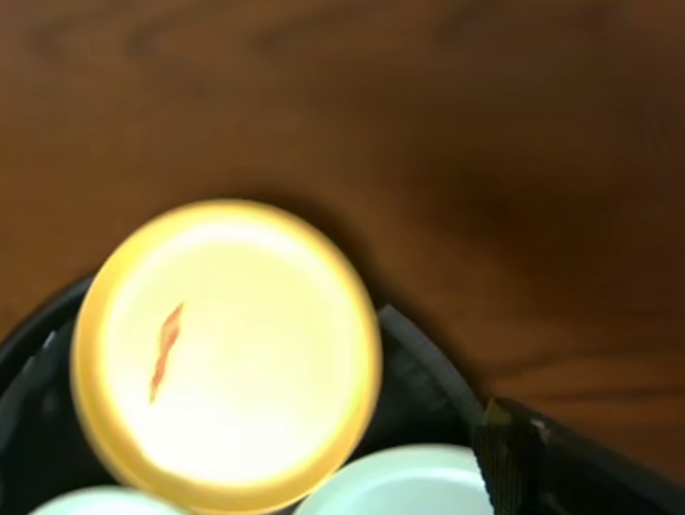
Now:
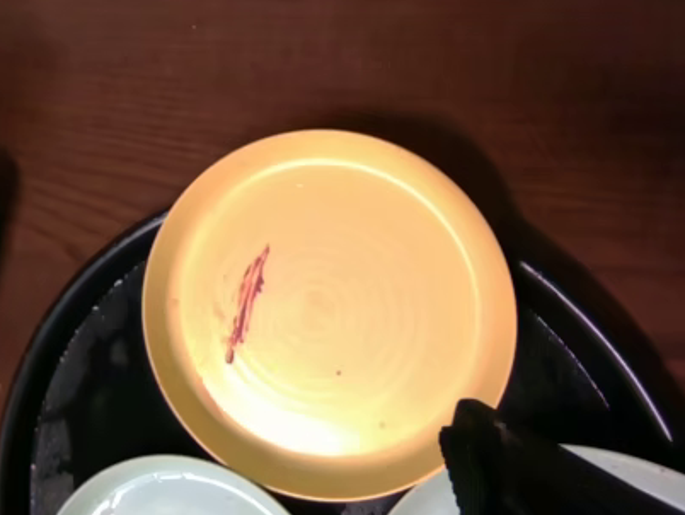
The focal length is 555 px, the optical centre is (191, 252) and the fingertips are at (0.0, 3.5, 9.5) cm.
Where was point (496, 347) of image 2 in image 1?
[366, 376]
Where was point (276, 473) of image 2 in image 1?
[197, 494]
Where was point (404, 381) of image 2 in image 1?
[296, 410]
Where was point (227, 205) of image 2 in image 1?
[148, 266]
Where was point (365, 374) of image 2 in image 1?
[265, 407]
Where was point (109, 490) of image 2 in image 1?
out of view
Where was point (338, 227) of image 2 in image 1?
[241, 284]
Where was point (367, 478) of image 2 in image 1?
[272, 492]
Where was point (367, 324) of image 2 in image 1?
[265, 365]
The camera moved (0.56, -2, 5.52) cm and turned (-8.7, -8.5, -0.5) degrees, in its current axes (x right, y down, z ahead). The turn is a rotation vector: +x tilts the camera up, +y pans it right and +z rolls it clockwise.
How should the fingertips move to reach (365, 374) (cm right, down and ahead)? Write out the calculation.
Match in image 1: (265, 407)
Lens distortion: small
Corrected for the turn = (265, 407) rotated by (8.7, 8.5, 0.5) degrees = (347, 323)
Shift in y = 323 - 374 = -51 px
Pixels from centre = 323 - 252 = 71 px
Depth = (focal length × move down - pixels from centre × move ahead) / shift = (555 × (-2) - 71 × 5.52) / (-51) = (-1110 - 391.92) / (-51) = -1501.92 / (-51) = 29.4 cm
Right of the camera = (x - centre x) × depth / focal length = (365 - 191) × 29.4 / 555 = 9.2 cm
Down from the camera = (y - centre y) × depth / focal length = (374 - 252) × 29.4 / 555 = 6.5 cm
Offset = (right, down, depth) - fingertips = (9.2, 6.5, 29.4) - (0.0, 3.5, 9.5) = (9.2, 3.0, 19.9) cm
Between the fingers? no
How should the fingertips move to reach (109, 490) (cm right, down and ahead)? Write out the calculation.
Match in image 1: out of view, so can't triangulate
Depth ≈ 32.0 cm
Right of the camera = (x - centre x) × depth / focal length = (109 - 191) × 32.0 / 555 = -4.7 cm
Down from the camera = (y - centre y) × depth / focal length = (490 - 252) × 32.0 / 555 = 13.7 cm
Offset = (right, down, depth) - fingertips = (-4.7, 13.7, 32.0) - (0.0, 3.5, 9.5) = (-4.7, 10.2, 22.5) cm
Between the fingers? no
